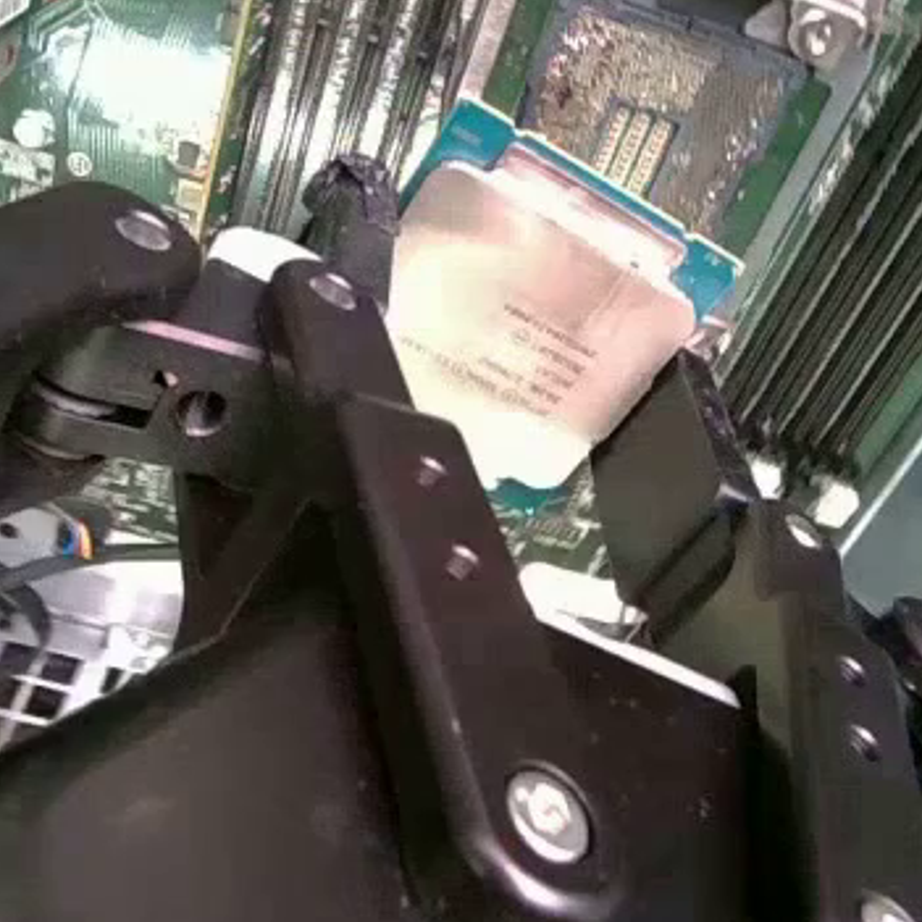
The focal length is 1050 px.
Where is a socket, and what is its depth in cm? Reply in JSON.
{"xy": [665, 85], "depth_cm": 21.2}
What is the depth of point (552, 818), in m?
0.06
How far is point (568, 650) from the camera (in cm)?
9.0
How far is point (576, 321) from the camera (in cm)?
14.6
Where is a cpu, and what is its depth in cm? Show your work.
Pixel: (563, 324)
Endpoints: (395, 236), (643, 390)
Size in pixels = sqrt((643 - 395)^2 + (390 - 236)^2) = 292 px
Physical size ≈ 4.3 cm
Distance = focal length * physical size / size in pixels = 1050 * 4.3 / 292 = 15.5 cm
